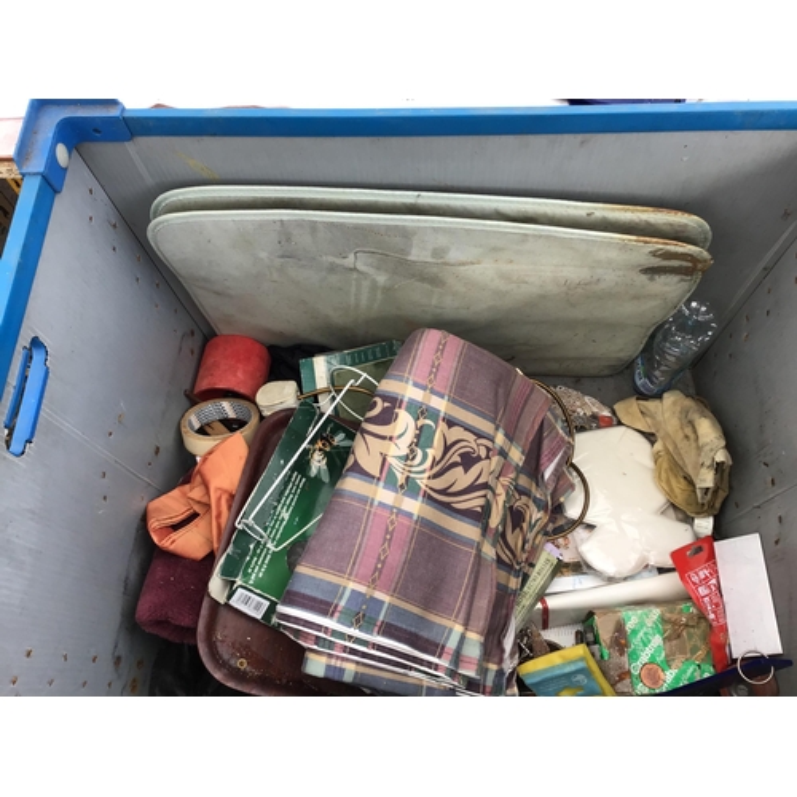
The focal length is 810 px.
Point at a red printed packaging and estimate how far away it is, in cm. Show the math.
Position in the image: (705, 592)
Edges: (690, 542), (726, 668)
Apparent span = √((726 - 690)² + (668 - 542)²) = 131 px
Actual span ≈ 18.7 cm
Depth = focal length · actual span / apparent span = 810 · 18.7 / 131 = 115.6 cm
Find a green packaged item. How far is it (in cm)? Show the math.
Position in the image: (282, 514)
Edges: (238, 608), (327, 418)
Apparent span = √((327 - 238)² + (608 - 418)²) = 210 px
Actual span ≈ 28.0 cm
Depth = focal length · actual span / apparent span = 810 · 28.0 / 210 = 108.0 cm
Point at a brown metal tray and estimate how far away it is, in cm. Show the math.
Position in the image: (244, 633)
Edges: (260, 694), (263, 420)
Apparent span = √((263 - 260)² + (694 - 420)²) = 274 px
Actual span ≈ 35.3 cm
Depth = focal length · actual span / apparent span = 810 · 35.3 / 274 = 104.4 cm
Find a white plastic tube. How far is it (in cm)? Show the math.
Position in the image: (606, 600)
Edges: (531, 616), (681, 584)
Apparent span = √((681 - 531)² + (616 - 584)²) = 153 px
Actual span ≈ 22.4 cm
Depth = focal length · actual span / apparent span = 810 · 22.4 / 153 = 118.6 cm
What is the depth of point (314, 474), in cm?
111.9
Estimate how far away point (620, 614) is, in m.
1.146
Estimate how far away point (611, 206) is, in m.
1.017
